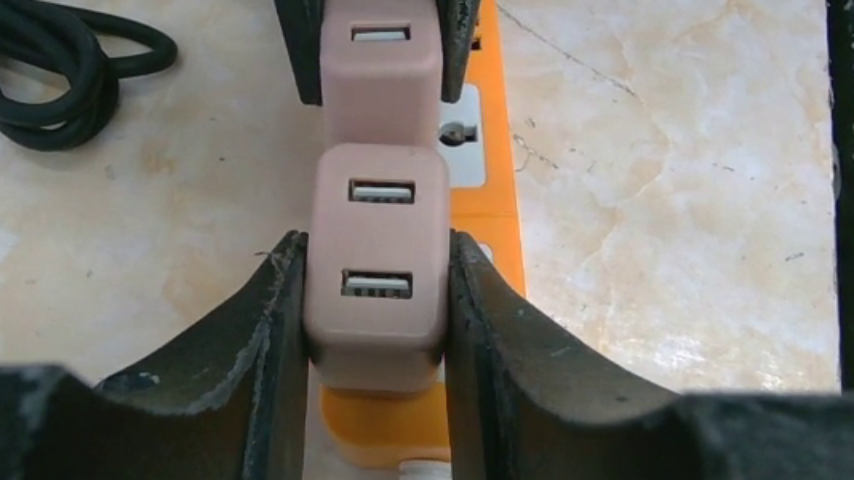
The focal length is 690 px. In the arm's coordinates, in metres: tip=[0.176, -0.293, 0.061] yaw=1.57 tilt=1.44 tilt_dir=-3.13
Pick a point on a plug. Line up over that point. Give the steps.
Plug: pixel (378, 256)
Going straight down, the gripper lands at: (377, 249)
Error right in the image ≈ 0.002 m
Error up in the image ≈ -0.012 m
Image right, in the arm's axes = (cos(yaw), sin(yaw)) = (cos(1.57), sin(1.57)) = (0.001, 1.000)
Image up, in the arm's axes = (-sin(yaw), cos(yaw)) = (-1.000, 0.001)
Move = error right · image right + error up · image up = 0.002 · (0.001, 1.000) + (-0.012) · (-1.000, 0.001) = (0.012, 0.002) m
Target = tip + move = (0.176, -0.293) + (0.012, 0.002) = (0.188, -0.291) m
Length of the move = √(0.012² + 0.002²) = 0.012 m
Lined up before moving (within 0.02 m)? 0.012 < 0.02, so yes
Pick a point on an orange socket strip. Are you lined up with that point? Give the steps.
Orange socket strip: pixel (387, 431)
Going straight down, the gripper lands at: (377, 249)
Error right in the image ≈ 0.000 m
Error up in the image ≈ -0.034 m
Image right, in the arm's axes = (cos(yaw), sin(yaw)) = (cos(1.57), sin(1.57)) = (0.001, 1.000)
Image up, in the arm's axes = (-sin(yaw), cos(yaw)) = (-1.000, 0.001)
Move = error right · image right + error up · image up = 0.000 · (0.001, 1.000) + (-0.034) · (-1.000, 0.001) = (0.034, 0.000) m
Target = tip + move = (0.176, -0.293) + (0.034, 0.000) = (0.210, -0.293) m
Length of the move = √(0.034² + 0.000²) = 0.034 m
Lined up (within 0.02 m)? 0.034 ≥ 0.02, so no
